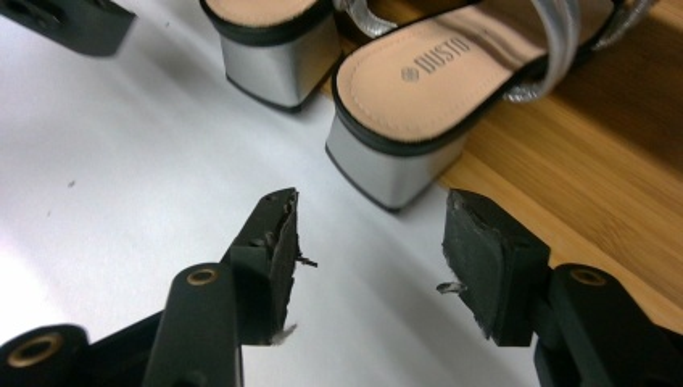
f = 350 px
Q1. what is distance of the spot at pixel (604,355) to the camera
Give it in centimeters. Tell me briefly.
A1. Along the camera's viewing axis, the spot at pixel (604,355) is 5.0 centimeters out.

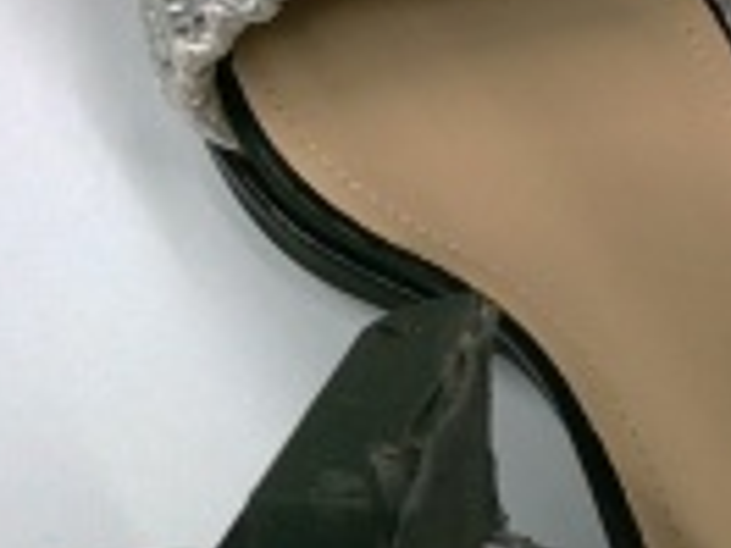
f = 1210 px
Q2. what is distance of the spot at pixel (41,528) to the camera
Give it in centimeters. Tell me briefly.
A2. Along the camera's viewing axis, the spot at pixel (41,528) is 18.9 centimeters out.

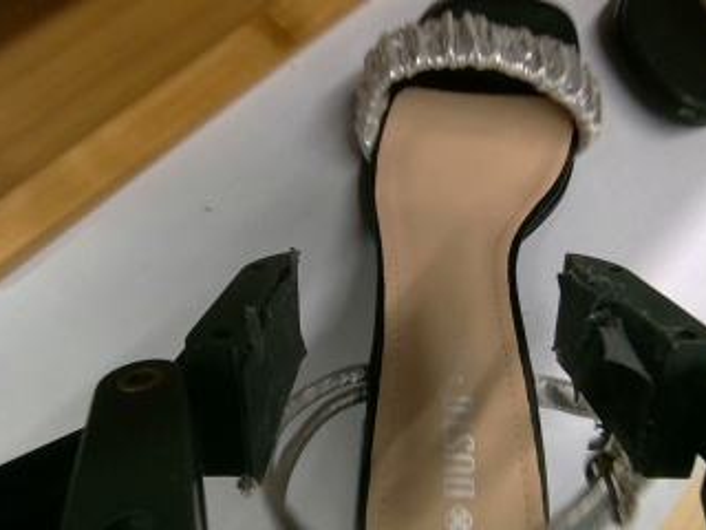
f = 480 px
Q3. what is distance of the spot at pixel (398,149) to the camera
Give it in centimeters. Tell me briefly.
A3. Along the camera's viewing axis, the spot at pixel (398,149) is 18.8 centimeters out.

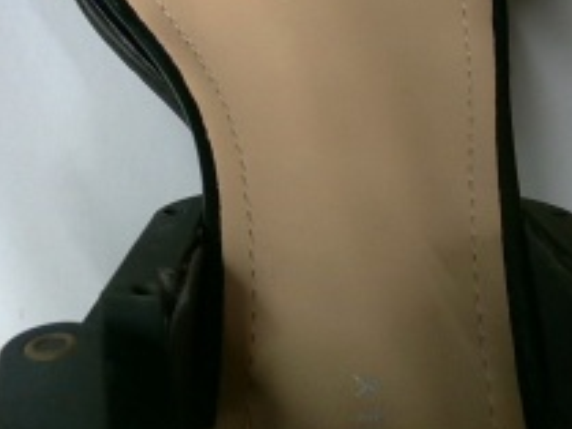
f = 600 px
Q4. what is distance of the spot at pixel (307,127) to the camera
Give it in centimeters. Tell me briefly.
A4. Along the camera's viewing axis, the spot at pixel (307,127) is 8.6 centimeters out.

